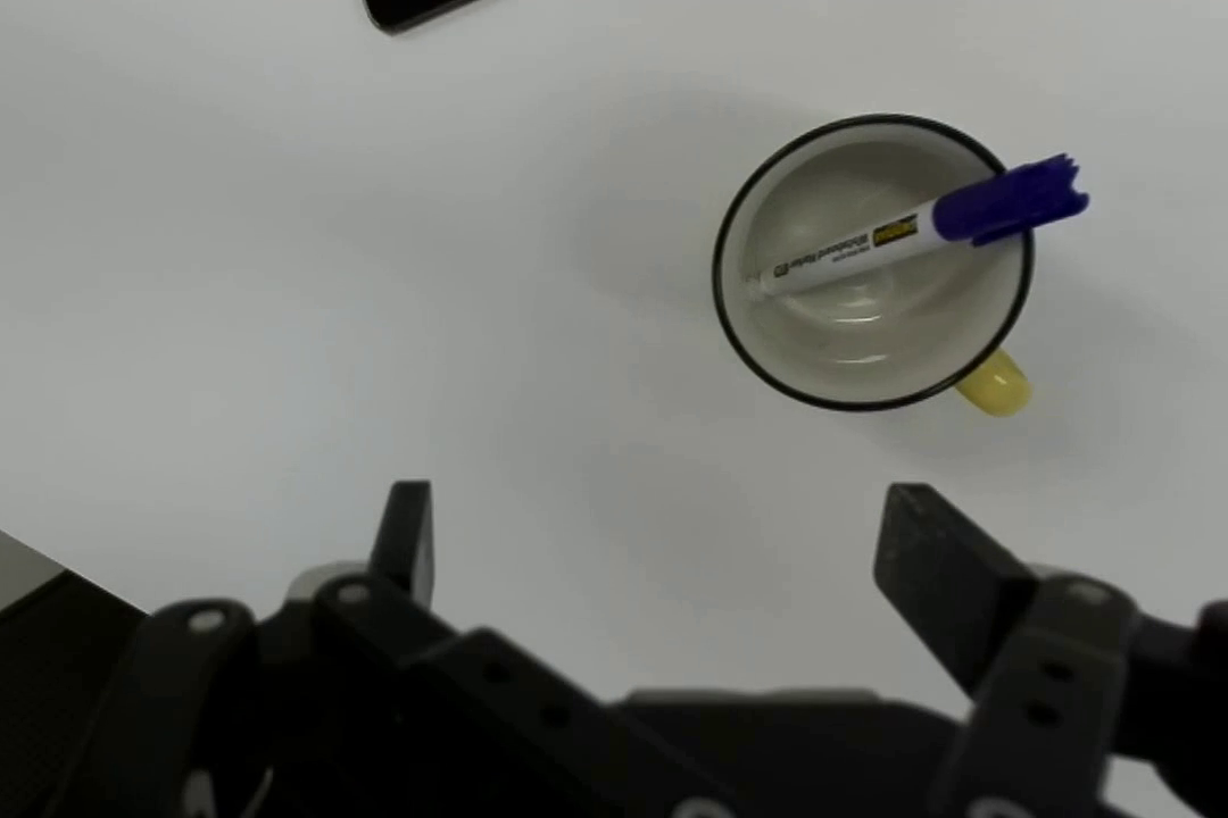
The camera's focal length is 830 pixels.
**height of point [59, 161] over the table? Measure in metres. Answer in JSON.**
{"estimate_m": 0.000}

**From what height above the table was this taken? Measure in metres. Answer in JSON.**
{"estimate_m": 0.381}

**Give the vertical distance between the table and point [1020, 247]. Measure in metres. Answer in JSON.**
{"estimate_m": 0.083}

